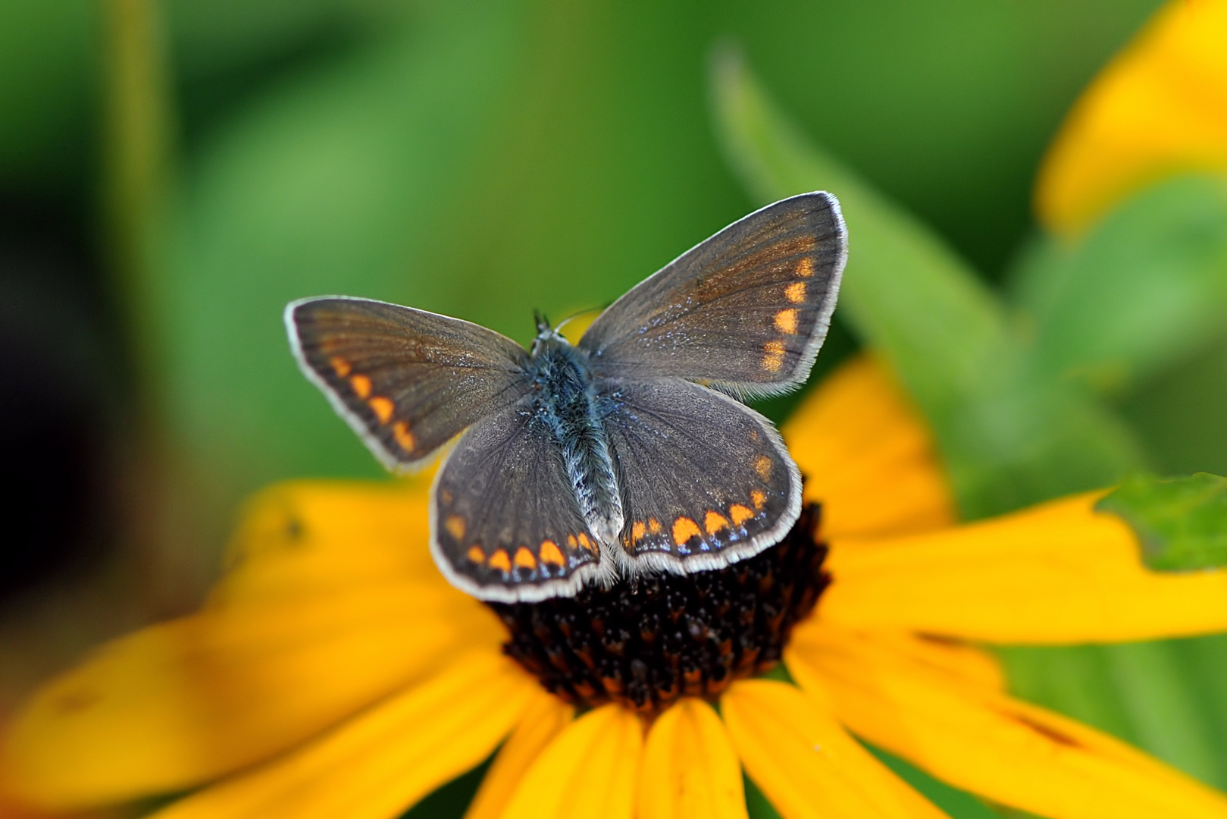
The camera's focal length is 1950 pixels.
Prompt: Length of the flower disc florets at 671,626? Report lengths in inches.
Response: 0.6 in

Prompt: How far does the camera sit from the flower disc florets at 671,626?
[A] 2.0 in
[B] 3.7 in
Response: B

